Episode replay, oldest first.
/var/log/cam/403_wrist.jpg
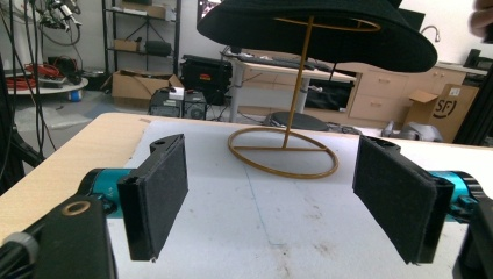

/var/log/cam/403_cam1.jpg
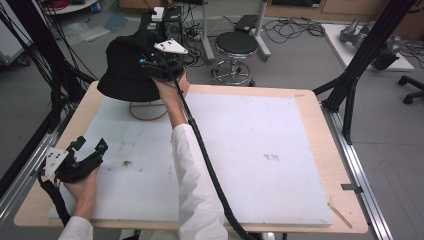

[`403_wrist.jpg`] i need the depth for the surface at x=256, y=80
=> 8.0ft
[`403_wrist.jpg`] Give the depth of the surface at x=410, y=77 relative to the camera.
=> 9.5ft
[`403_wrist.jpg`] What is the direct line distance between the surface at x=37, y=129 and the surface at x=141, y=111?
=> 4.9ft
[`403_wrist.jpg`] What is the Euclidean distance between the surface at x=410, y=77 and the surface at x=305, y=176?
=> 10.8ft
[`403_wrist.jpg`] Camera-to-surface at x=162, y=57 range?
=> 9.6ft
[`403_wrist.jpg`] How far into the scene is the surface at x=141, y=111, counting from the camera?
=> 7.5ft
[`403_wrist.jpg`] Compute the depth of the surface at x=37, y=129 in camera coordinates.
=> 2.7ft
